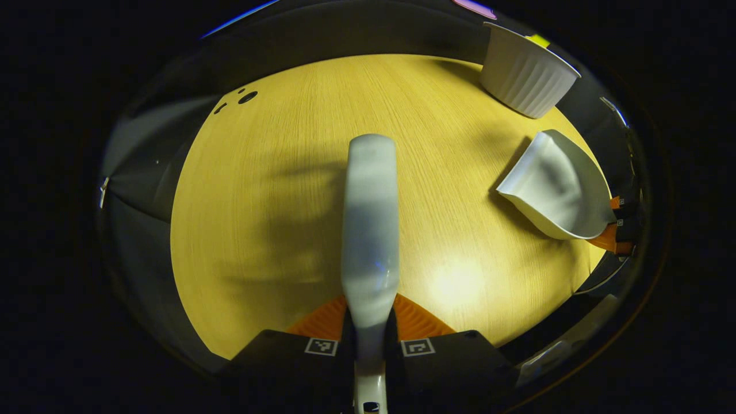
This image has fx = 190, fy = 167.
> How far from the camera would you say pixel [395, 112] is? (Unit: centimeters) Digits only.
22.1
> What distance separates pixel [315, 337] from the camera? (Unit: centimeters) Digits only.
7.1
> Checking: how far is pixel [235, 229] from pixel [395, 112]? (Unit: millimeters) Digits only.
276
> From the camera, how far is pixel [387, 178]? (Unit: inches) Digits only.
4.2
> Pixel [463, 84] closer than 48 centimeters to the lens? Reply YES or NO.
YES
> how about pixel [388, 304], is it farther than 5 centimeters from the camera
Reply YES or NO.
YES
